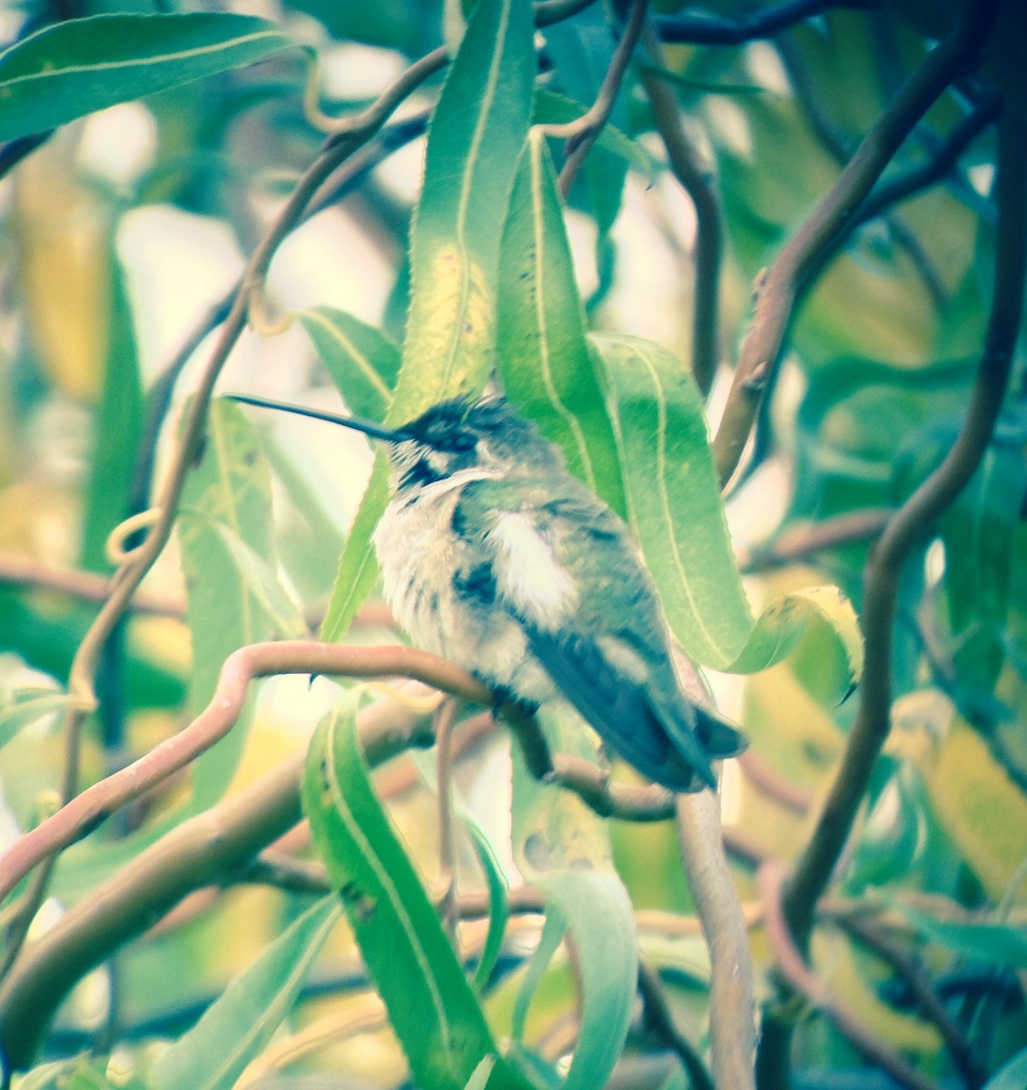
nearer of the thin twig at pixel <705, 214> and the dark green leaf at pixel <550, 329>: the dark green leaf
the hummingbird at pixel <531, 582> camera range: 22.2 cm
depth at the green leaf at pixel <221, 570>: 23.5 cm
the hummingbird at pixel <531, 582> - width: 2.9 cm
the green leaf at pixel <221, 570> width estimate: 1.2 cm
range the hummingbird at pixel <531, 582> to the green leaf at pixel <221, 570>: 4.3 cm
